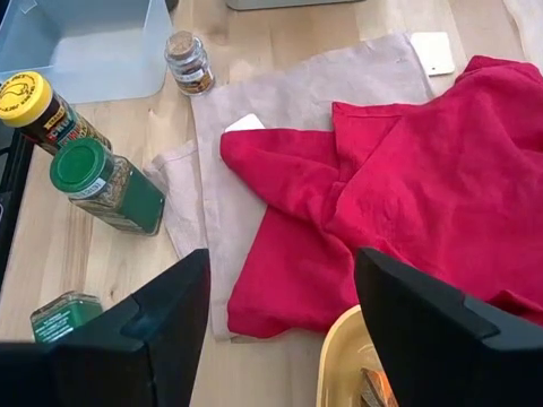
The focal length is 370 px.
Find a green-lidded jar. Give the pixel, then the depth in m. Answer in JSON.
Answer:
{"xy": [101, 180], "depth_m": 0.254}

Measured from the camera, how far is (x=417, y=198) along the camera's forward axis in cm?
30.1

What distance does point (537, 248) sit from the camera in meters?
0.286

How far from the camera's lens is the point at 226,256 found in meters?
0.319

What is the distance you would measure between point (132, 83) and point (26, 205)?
0.578 feet

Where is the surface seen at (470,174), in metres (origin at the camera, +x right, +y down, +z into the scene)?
(0.155, -0.023, 0.298)

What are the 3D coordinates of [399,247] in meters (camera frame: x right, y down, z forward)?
(0.098, 0.033, 0.287)

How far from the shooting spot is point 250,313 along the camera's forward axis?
0.266 metres

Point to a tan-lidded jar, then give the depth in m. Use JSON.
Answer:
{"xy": [187, 57], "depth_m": 0.352}

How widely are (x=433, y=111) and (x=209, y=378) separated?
0.296 m

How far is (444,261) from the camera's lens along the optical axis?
0.281m

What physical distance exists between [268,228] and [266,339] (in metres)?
0.090

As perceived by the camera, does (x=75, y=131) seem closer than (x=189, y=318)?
No

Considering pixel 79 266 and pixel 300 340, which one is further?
pixel 79 266

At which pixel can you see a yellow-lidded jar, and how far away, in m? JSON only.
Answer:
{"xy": [34, 107], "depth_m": 0.286}

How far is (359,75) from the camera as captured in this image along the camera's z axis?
373 mm

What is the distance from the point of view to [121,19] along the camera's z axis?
0.444m

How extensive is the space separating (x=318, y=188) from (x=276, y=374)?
0.153m

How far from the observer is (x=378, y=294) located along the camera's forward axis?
0.093 meters

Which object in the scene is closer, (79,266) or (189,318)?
(189,318)

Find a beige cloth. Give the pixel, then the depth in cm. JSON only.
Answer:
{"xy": [259, 102], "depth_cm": 37.8}
